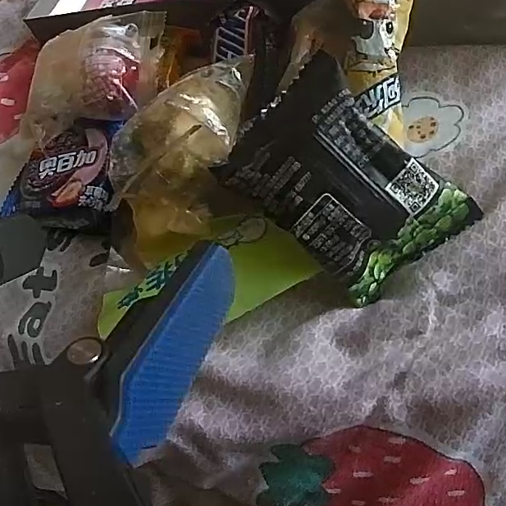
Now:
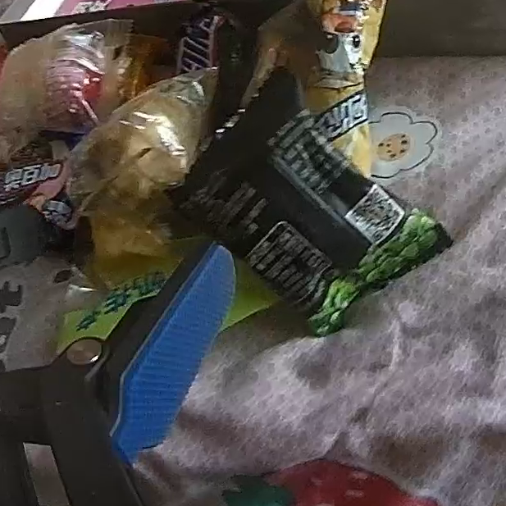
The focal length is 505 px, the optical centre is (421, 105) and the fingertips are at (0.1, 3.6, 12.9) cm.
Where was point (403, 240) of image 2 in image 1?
[437, 212]
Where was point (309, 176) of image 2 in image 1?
[351, 151]
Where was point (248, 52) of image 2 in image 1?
[282, 40]
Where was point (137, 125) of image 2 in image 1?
[183, 106]
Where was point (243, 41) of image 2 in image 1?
[276, 30]
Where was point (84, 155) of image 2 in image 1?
[129, 137]
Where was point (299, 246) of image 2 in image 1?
[342, 217]
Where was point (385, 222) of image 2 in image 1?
[422, 194]
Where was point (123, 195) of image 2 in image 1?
[168, 174]
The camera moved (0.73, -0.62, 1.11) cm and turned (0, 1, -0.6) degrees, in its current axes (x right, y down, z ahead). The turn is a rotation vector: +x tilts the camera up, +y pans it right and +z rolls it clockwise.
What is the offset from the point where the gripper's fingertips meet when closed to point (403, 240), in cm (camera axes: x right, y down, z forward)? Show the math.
Match in image 1: (437, 212)
Lens distortion: small
With the camera's turn undone = (437, 212) rotated by (0, -1, 0.6) degrees = (427, 212)
Shift in y = 212 - 240 = -28 px
Pixels from centre = 212 - 105 = 107 px
Depth = (focal length · move down - pixels from centre · move ahead) / shift = (505 · (-0.62) - 107 · 1.11) / (-28) = (-313.1 - 118.77) / (-28) = -431.87 / (-28) = 15.4 cm
Right of the camera = (x - centre x) · depth / focal length = (403 - 421) · 15.4 / 505 = -0.5 cm
Down from the camera = (y - centre y) · depth / focal length = (240 - 105) · 15.4 / 505 = 4.1 cm
From the fingertips = (right, down, depth) - fingertips = (-0.5, 4.1, 15.4) - (0.1, 3.6, 12.9) = (-0.6, 0.5, 2.5) cm
Between the fingers? no
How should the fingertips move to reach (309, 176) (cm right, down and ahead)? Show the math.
Match in image 1: (351, 151)
Lens distortion: small
With the camera's turn undone = (351, 151) rotated by (0, -1, 0.6) degrees = (342, 150)
Shift in x = 342 - 309 = 33 px
Pixels from centre = 342 - 421 = -79 px
Depth = (focal length · move right - pixels from centre · move ahead) / shift = (505 · 0.73 - (-79) · 1.11) / 33 = (368.65 - (-87.69)) / 33 = 456.34 / 33 = 13.8 cm
Right of the camera = (x - centre x) · depth / focal length = (309 - 421) · 13.8 / 505 = -3.1 cm
Down from the camera = (y - centre y) · depth / focal length = (176 - 105) · 13.8 / 505 = 1.9 cm
From the fingertips = (right, down, depth) - fingertips = (-3.1, 1.9, 13.8) - (0.1, 3.6, 12.9) = (-3.2, -1.7, 0.9) cm
Between the fingers? maybe
